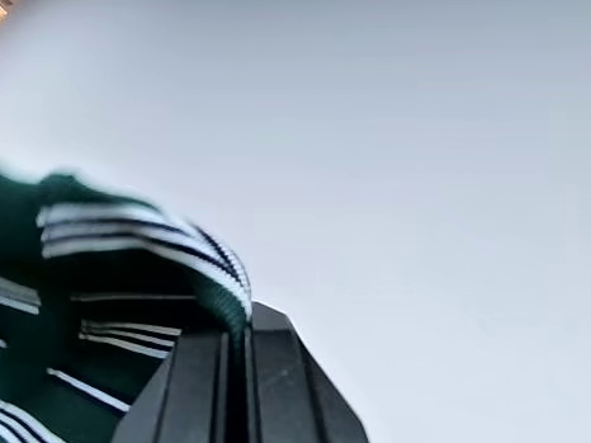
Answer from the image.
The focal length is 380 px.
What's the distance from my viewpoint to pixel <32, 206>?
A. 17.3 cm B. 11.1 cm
B
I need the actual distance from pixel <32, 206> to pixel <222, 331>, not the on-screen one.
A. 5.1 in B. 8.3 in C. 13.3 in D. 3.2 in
D
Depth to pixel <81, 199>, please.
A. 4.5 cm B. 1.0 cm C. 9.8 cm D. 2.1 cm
C
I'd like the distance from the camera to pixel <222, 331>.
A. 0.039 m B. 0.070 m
B
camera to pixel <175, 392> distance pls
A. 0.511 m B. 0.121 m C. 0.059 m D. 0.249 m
C
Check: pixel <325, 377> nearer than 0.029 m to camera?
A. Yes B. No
B
